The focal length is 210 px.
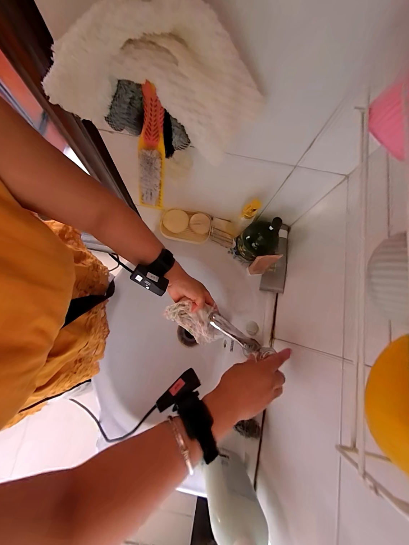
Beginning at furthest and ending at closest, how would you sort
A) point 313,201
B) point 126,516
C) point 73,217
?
point 313,201 → point 73,217 → point 126,516

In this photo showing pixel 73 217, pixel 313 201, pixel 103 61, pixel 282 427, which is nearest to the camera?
pixel 103 61

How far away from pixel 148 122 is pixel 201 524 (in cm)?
167.0

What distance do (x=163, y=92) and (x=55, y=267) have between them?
0.223 m

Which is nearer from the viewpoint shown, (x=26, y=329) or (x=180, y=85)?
(x=180, y=85)

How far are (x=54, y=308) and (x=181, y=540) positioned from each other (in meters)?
1.489

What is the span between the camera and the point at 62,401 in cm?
60.2

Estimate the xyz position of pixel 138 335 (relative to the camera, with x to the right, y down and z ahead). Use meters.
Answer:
(-0.167, 0.158, 0.545)

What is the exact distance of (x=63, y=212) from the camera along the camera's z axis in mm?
287

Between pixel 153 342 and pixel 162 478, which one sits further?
pixel 153 342

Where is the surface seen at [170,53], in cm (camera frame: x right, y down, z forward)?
(-2.9, -18.7, 17.1)

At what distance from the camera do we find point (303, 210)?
444 millimetres

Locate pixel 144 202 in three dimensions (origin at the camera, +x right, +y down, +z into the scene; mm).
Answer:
(-86, -101, 300)

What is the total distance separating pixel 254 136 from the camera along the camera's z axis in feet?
1.033

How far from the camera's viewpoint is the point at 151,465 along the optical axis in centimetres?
25.5

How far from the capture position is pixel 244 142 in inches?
12.79

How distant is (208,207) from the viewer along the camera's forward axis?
533mm

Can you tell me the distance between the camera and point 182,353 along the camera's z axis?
21.57 inches

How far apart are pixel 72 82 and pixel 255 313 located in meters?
0.522

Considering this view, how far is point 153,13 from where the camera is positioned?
0.153 meters

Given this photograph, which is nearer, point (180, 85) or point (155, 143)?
point (180, 85)

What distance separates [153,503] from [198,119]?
38.7 cm

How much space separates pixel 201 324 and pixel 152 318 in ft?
0.506
